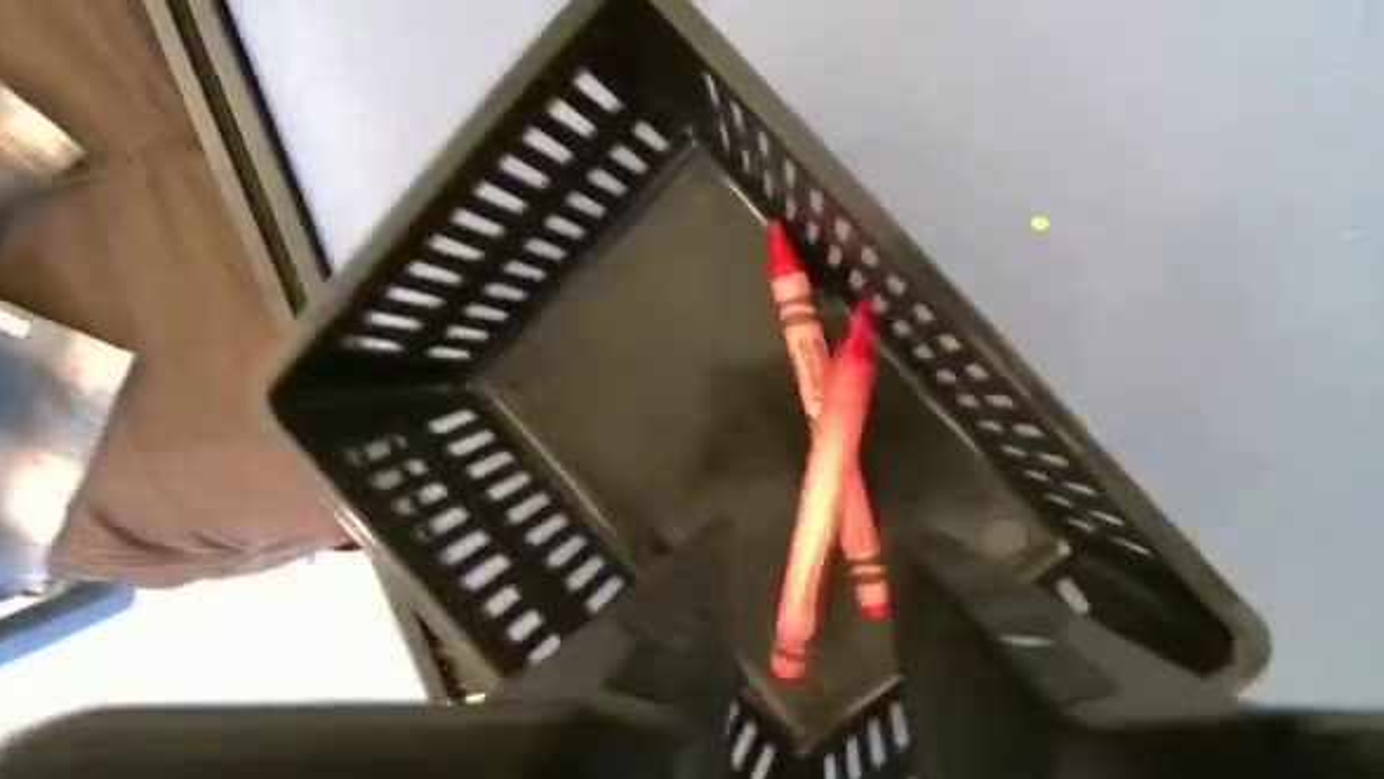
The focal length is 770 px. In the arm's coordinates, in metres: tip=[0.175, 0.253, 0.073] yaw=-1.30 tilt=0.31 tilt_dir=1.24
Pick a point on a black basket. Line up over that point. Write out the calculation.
Black basket: at (469, 448)
Going straight down, the gripper lands at: (866, 454)
Offset right in the image ≈ -0.091 m
Offset up in the image ≈ -0.002 m
Image right, in the arm's axes = (cos(yaw), sin(yaw)) = (cos(-1.30), sin(-1.30)) = (0.267, -0.964)
Image up, in the arm's axes = (-sin(yaw), cos(yaw)) = (0.964, 0.267)
Move = offset right × image right + offset up × image up = -0.091 × (0.267, -0.964) + (-0.002) × (0.964, 0.267) = (-0.026, 0.087) m
Goal = tip + move = (0.175, 0.253) + (-0.026, 0.087) = (0.149, 0.340) m
Length of the move = √((-0.026)² + 0.087²) = 0.091 m
Lined up before the move (within 0.02 m)? 0.091 ≥ 0.02, so no
